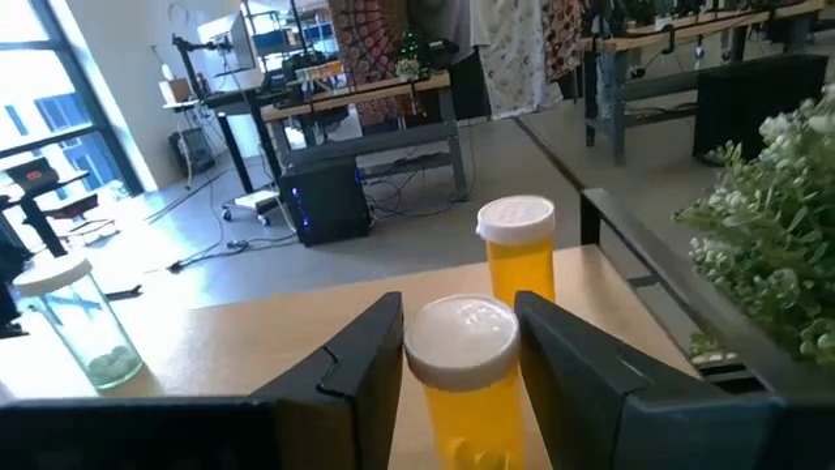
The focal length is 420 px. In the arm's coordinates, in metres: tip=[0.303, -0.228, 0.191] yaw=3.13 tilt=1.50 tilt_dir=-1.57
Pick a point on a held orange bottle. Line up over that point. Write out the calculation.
Held orange bottle: at (459, 379)
Where the gripper would land: (466, 307)
Error right in the image ≈ -0.004 m
Error up in the image ≈ -0.021 m
Image right, in the arm's axes = (cos(yaw), sin(yaw)) = (cos(3.13), sin(3.13)) = (-1.000, 0.012)
Image up, in the arm's axes = (-sin(yaw), cos(yaw)) = (-0.012, -1.000)
Move = error right × image right + error up × image up = -0.004 × (-1.000, 0.012) + (-0.021) × (-0.012, -1.000) = (0.004, 0.021) m
Target = tip + move = (0.303, -0.228) + (0.004, 0.021) = (0.307, -0.207) m
Distance to move = √(0.004² + 0.021²) = 0.021 m
Lined up to begin with (within 0.02 m)? 0.021 ≥ 0.02, so no
